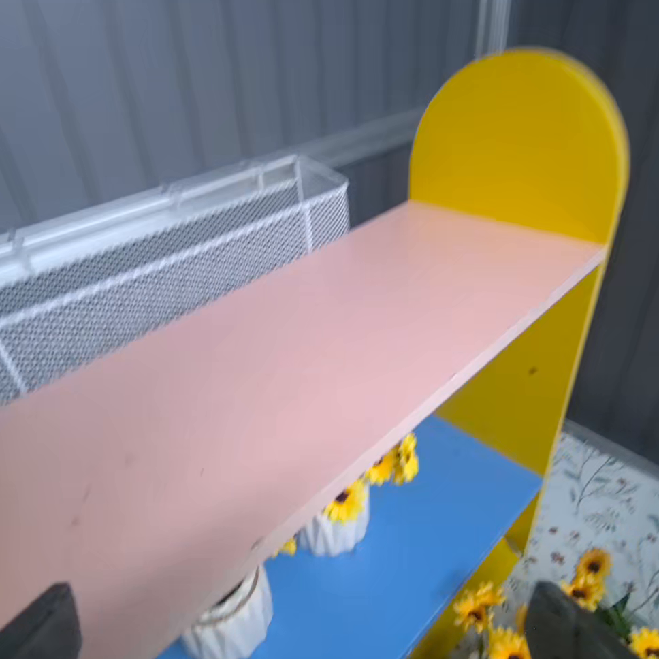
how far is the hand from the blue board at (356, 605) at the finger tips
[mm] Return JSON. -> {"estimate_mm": 393}
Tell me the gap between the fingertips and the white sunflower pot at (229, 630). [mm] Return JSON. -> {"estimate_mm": 336}
